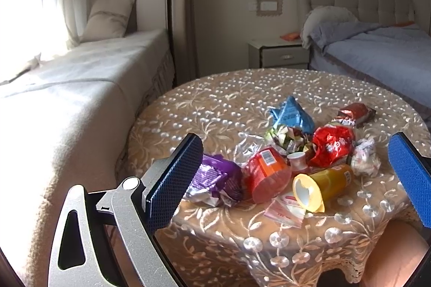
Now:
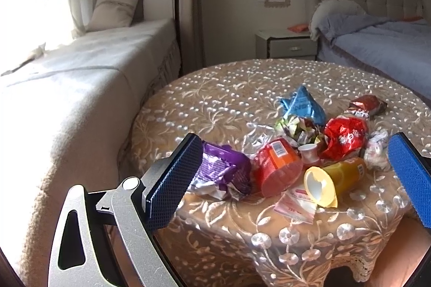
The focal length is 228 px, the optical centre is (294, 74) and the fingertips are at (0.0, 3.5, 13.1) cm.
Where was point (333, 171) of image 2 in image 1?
[320, 178]
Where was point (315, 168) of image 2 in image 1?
[302, 175]
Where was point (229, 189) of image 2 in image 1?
[221, 196]
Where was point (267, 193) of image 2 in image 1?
[258, 200]
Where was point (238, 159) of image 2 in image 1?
[230, 168]
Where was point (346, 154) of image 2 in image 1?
[333, 162]
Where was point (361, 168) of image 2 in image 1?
[348, 175]
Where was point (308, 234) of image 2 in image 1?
[297, 238]
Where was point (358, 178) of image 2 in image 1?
[345, 184]
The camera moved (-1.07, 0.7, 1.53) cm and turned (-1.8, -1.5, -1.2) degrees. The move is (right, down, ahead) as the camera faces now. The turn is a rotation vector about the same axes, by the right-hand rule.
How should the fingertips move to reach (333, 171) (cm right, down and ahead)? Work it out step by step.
Same point in image 1: (320, 178)
Lens distortion: too large to triangulate
Depth ≈ 26.9 cm
Right of the camera ≈ 5.0 cm
Down from the camera ≈ 12.5 cm
From the fingertips = (right, down, depth) - fingertips = (5.0, 12.5, 26.9) - (0.0, 3.5, 13.1) = (5.0, 9.0, 13.8) cm
If I closed now, would that point be between the fingertips? no
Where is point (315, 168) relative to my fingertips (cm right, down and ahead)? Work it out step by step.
Same point in image 1: (302, 175)
Lens distortion: small
Corrected for the turn = (302, 175) rotated by (1.8, 1.5, 1.2) degrees = (306, 167)
Parallax in x = 306 - 315 = -9 px, too small to triangulate
Depth ≈ 27.2 cm
Right of the camera ≈ 2.7 cm
Down from the camera ≈ 12.1 cm
From the fingertips = (right, down, depth) - fingertips = (2.7, 12.1, 27.2) - (0.0, 3.5, 13.1) = (2.7, 8.6, 14.1) cm
If I closed now, would that point be between the fingertips? no
